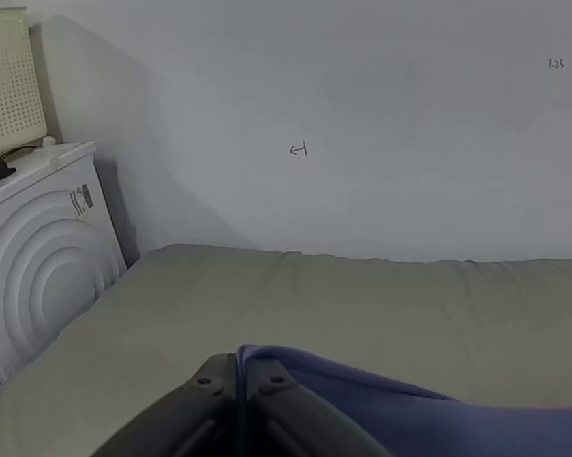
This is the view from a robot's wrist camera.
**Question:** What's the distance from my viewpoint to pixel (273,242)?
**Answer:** 44.9 inches

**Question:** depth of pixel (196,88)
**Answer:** 38.8 inches

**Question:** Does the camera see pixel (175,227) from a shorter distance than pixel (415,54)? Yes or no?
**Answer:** no

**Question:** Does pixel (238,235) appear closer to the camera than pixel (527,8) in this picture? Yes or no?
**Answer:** no

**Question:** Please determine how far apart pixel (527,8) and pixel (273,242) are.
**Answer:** 35.8 inches

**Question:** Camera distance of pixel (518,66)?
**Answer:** 29.0 inches

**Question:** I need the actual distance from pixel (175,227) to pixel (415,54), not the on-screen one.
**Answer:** 34.5 inches

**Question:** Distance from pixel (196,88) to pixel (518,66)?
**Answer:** 32.3 inches

